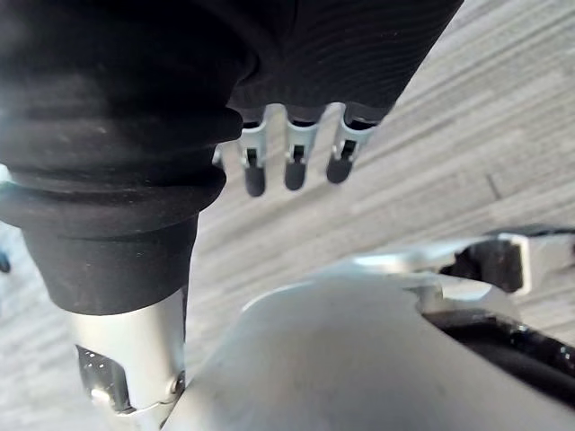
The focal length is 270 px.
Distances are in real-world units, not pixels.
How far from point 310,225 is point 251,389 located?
49.0 cm

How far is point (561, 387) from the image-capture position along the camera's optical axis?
0.278ft

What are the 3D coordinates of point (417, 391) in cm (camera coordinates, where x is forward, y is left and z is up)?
(7.8, -4.0, -4.7)

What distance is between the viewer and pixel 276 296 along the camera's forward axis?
5.35 inches

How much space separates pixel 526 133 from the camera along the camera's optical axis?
424 mm

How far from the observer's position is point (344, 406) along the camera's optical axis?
74mm

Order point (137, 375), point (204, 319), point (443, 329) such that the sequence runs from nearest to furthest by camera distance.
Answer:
point (137, 375)
point (443, 329)
point (204, 319)

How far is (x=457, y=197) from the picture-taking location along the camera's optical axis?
458 mm

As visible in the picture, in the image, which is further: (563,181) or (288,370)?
(563,181)

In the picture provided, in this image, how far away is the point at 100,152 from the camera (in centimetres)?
4.2

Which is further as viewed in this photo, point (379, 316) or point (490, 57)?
point (490, 57)

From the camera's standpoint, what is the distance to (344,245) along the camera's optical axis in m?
0.530

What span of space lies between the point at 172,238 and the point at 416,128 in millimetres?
548

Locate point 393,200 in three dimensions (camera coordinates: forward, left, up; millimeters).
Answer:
(502, -210, 50)

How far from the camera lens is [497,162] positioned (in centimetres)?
43.8

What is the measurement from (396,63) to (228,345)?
11.2 centimetres

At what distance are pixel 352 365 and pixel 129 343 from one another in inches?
2.60

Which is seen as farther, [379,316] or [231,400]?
[379,316]

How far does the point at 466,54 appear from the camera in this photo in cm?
47.1

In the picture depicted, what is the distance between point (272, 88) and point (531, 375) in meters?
0.126

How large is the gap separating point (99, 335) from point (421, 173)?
531 millimetres

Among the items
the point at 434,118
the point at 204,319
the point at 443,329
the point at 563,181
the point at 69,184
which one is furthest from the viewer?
the point at 204,319

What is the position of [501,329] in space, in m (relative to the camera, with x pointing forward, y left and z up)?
(0.116, -0.096, -0.044)
